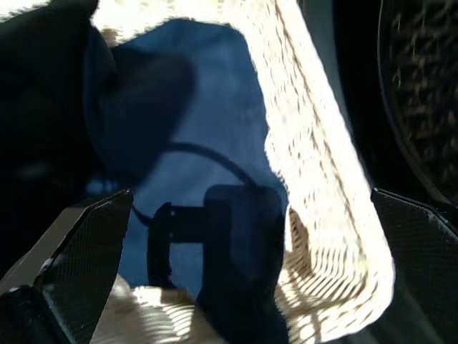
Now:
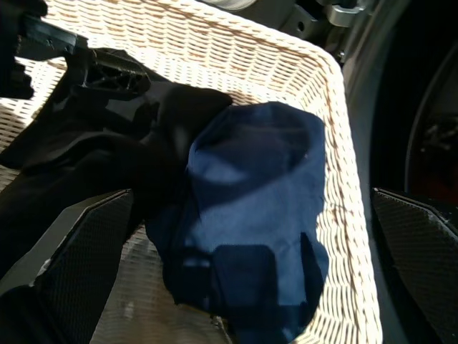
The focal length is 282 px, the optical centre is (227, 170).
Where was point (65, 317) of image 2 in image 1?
on the gripper
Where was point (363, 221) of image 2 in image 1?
[346, 139]
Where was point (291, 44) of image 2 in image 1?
out of view
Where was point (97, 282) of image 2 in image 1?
on the gripper
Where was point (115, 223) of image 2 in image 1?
on the gripper
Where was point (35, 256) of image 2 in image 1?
on the gripper
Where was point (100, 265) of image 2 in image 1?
on the gripper
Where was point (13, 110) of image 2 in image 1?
out of view
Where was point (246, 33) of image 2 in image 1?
out of view
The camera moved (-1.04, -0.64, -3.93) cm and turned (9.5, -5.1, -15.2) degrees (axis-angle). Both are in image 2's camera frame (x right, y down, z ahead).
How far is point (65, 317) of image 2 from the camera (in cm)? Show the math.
Match in image 1: it moves with the camera, so can't triangulate
Depth: about 6.5 cm
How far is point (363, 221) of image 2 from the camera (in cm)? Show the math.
Match in image 1: (346, 139)
Lens distortion: small
With the camera's turn undone = (346, 139) rotated by (-9.5, 5.1, 15.2) degrees = (375, 222)
Disparity in x = 375 - 363 = 12 px
Pixels from centre = 375 - 227 = 148 px
Depth = (focal length * move right - pixels from centre * move ahead) / disparity = (282 * (-1.04) - 148 * (-3.93)) / 12 = (-293.28 - (-581.64)) / 12 = 288.36 / 12 = 24.0 cm
